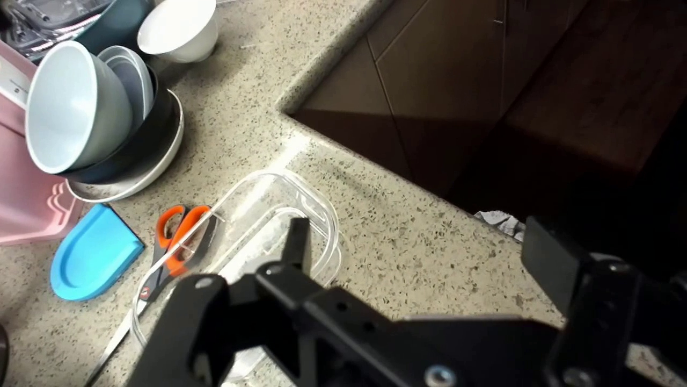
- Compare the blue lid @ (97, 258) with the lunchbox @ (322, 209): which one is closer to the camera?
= lunchbox
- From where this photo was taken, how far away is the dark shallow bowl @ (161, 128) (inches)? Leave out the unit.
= 18.1
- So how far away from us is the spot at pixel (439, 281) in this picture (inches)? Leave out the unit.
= 13.4
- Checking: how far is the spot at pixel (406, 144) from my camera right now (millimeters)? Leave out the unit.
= 813
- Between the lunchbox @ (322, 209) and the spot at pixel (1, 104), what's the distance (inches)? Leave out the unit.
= 16.2
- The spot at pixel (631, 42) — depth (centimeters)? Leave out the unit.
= 123.8
